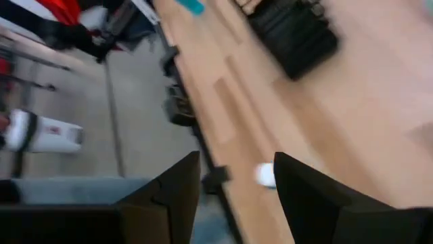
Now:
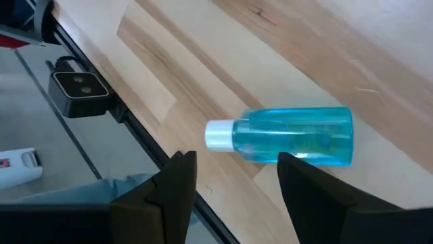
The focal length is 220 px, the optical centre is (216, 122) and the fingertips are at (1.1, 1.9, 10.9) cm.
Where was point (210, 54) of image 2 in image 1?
[265, 118]
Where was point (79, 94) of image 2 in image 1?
[181, 111]
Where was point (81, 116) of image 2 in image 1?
[175, 123]
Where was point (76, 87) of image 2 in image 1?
[181, 107]
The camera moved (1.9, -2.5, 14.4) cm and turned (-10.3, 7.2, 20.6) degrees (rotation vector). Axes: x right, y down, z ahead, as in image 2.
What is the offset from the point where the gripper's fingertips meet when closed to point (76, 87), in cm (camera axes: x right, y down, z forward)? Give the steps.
In image 1: (181, 107)
Lens distortion: small
Without the rotation = (181, 107) rotated by (10.3, -7.2, -20.6) degrees = (141, 85)
Disparity in x = 141 - 76 = 65 px
Pixels from centre = 141 - 216 = -75 px
Depth = (focal length * move right - pixels from centre * move ahead) / disparity = (220 * 1.9 - (-75) * 14.4) / 65 = (418 - (-1080)) / 65 = 1498 / 65 = 23.0 cm
Right of the camera ~ -14.8 cm
Down from the camera ~ -3.8 cm
From the fingertips = (right, down, depth) - fingertips = (-14.8, -3.8, 23.0) - (1.1, 1.9, 10.9) = (-15.9, -5.7, 12.1) cm
Between the fingers? no
